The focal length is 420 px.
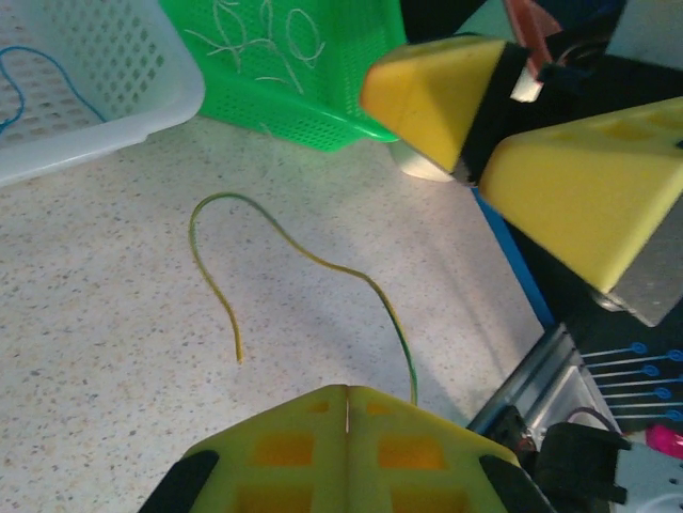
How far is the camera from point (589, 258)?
9.0 cm

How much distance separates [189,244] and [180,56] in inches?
5.81

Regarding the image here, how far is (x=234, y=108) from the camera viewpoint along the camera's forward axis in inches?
14.77

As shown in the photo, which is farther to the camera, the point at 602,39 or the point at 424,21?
the point at 424,21

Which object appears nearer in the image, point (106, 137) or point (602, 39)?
point (106, 137)

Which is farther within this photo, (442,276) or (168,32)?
(442,276)

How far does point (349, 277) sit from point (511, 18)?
1.011ft

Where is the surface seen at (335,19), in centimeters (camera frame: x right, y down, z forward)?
(-0.8, -31.6, 55.3)

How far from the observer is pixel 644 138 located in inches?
3.42

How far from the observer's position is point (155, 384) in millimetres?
306

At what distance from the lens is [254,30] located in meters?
0.474

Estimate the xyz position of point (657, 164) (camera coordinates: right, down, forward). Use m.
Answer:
(0.060, -0.017, 0.078)

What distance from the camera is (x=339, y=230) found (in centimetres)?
45.9

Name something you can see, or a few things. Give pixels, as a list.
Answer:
- yellow-green cable (227, 195)

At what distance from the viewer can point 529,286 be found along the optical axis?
2.154 feet

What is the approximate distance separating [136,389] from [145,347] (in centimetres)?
3.0

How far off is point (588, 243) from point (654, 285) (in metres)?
0.025

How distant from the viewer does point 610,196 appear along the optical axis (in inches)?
3.29
